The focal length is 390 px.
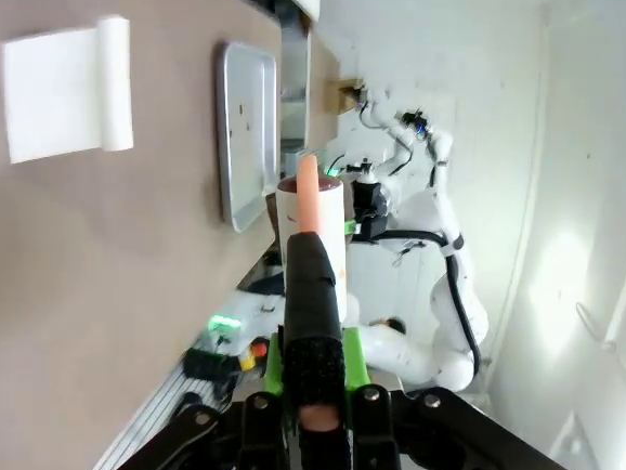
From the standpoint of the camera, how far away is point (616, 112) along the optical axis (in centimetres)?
190.1

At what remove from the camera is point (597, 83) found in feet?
7.03

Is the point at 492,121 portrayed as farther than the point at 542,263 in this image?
Yes

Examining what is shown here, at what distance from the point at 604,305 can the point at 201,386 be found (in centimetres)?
237.0

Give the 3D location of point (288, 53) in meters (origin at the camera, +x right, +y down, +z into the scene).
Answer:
(-0.249, -1.840, 3.680)

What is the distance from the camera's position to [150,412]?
0.71 metres

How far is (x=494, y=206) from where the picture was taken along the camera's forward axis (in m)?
3.76

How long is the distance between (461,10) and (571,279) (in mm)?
2819

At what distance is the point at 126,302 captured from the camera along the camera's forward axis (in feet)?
1.44

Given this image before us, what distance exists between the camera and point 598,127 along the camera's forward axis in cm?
217.3

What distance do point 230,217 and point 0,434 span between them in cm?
54.7

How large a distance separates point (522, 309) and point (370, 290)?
1.64m

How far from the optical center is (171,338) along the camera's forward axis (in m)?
0.55

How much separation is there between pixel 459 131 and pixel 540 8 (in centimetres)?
168.5

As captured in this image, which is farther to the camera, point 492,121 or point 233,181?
point 492,121

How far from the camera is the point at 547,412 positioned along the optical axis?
2.46 m

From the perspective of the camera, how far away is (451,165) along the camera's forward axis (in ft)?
12.53

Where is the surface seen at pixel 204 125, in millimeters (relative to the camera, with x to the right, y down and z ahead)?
(-180, -184, 618)

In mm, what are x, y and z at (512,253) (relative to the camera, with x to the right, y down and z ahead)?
(2123, 183, 3791)

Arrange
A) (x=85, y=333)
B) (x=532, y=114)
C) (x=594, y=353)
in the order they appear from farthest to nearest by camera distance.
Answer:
1. (x=532, y=114)
2. (x=594, y=353)
3. (x=85, y=333)

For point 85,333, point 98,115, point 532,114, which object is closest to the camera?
point 98,115

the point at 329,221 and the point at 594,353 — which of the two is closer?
the point at 329,221

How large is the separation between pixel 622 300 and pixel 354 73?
3.25m
